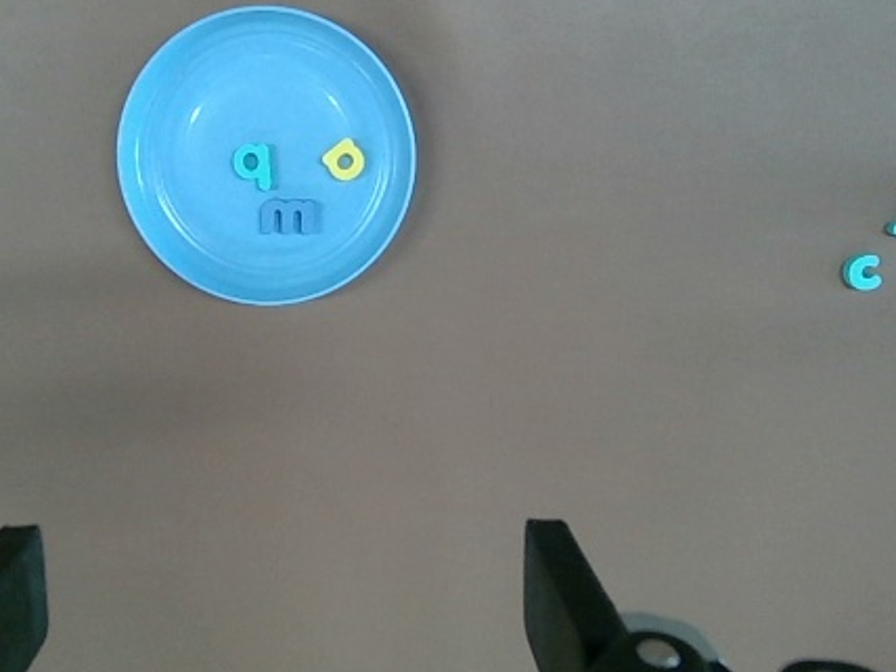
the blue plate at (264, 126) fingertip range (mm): 413
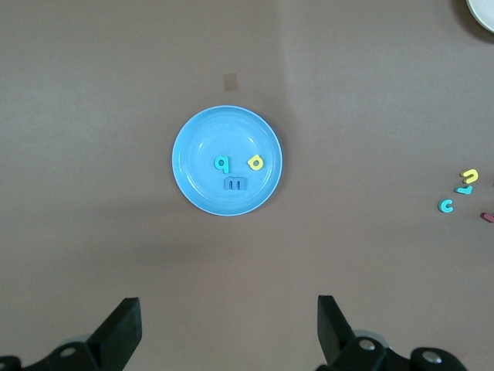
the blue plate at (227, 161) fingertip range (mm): 405
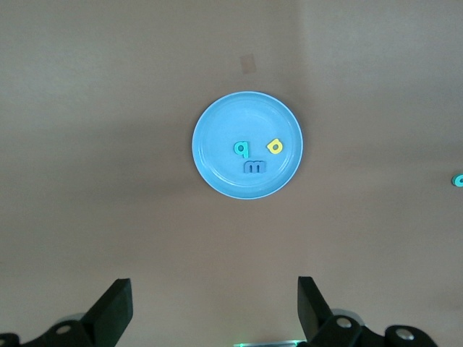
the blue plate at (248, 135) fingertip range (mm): 379
